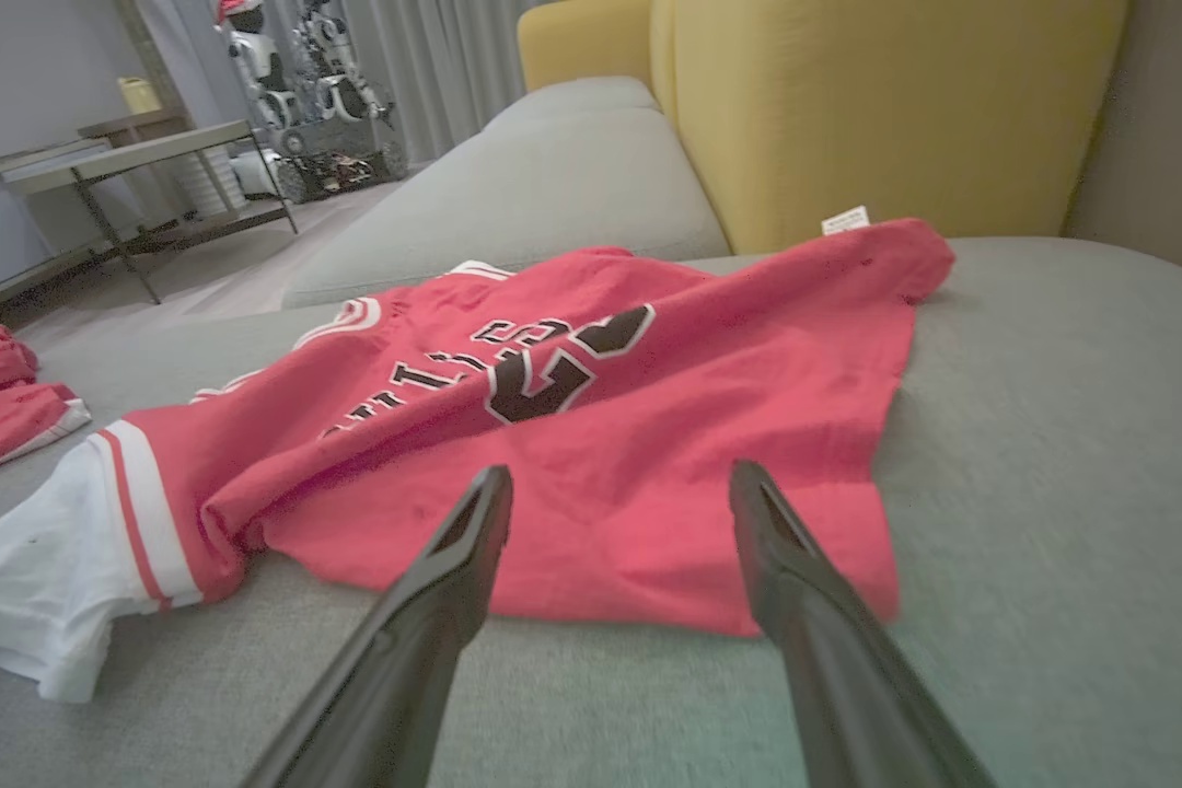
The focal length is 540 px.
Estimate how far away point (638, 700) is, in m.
0.16
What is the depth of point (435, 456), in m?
0.22
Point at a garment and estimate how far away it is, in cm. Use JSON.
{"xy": [609, 370], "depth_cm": 24.1}
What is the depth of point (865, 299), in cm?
29.7
